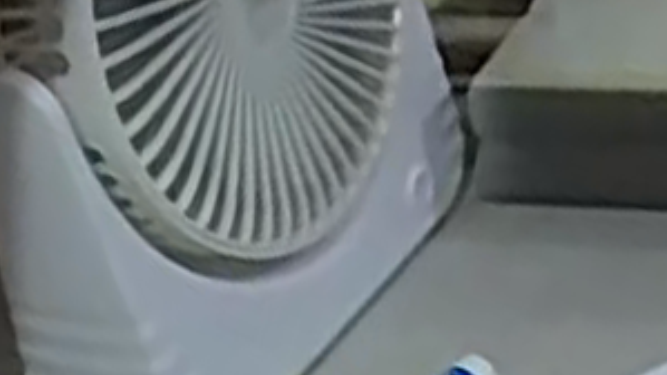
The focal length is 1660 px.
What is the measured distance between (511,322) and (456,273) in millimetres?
38

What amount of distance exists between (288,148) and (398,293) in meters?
0.077

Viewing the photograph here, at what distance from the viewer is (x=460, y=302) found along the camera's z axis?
23.31 inches

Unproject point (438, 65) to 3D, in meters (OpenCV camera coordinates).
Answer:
(0.040, -0.046, 0.631)

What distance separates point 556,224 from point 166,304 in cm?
17.3

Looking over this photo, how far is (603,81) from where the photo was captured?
583mm

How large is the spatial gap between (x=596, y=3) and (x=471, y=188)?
0.099 meters

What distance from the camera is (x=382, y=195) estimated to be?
23.28 inches

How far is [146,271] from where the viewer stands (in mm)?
502

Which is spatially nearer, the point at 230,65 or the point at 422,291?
the point at 230,65

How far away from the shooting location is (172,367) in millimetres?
508

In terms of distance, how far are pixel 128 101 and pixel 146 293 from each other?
6.1 cm

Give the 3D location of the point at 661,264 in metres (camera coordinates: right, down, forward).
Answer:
(0.113, 0.027, 0.568)

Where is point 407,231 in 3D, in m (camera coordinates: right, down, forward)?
(0.027, 0.016, 0.601)

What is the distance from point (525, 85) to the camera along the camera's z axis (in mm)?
602

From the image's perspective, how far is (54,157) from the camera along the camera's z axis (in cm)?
47.4

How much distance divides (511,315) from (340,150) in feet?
0.275

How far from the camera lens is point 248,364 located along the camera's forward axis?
1.755ft

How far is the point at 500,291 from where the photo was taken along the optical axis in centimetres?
59.3
